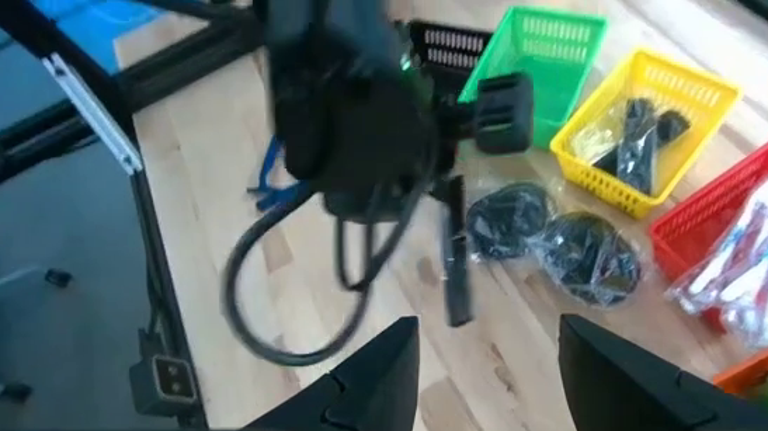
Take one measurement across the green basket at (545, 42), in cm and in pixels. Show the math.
Real size: about 11.6 cm
Edges: (492, 39), (582, 89)
Apparent size = sqrt((582 - 492)^2 + (89 - 39)^2) = 103 px
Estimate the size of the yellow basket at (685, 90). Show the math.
Real size: about 15.3 cm
Edges: (592, 192), (685, 67)
Apparent size = sqrt((685 - 592)^2 + (192 - 67)^2) = 156 px
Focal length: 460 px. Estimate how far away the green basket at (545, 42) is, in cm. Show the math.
Depth = focal length * real size / apparent size = 460 * 11.6 / 103 = 51.8 cm
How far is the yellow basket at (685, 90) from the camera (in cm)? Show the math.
Depth = focal length * real size / apparent size = 460 * 15.3 / 156 = 45.1 cm
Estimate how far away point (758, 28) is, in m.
0.51
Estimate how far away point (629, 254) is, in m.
0.41
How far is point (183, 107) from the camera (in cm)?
62.5
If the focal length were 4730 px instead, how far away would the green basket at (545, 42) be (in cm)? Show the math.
Depth = focal length * real size / apparent size = 4730 * 11.6 / 103 = 532.7 cm
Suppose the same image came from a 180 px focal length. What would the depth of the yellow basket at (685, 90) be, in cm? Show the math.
Depth = focal length * real size / apparent size = 180 * 15.3 / 156 = 17.7 cm
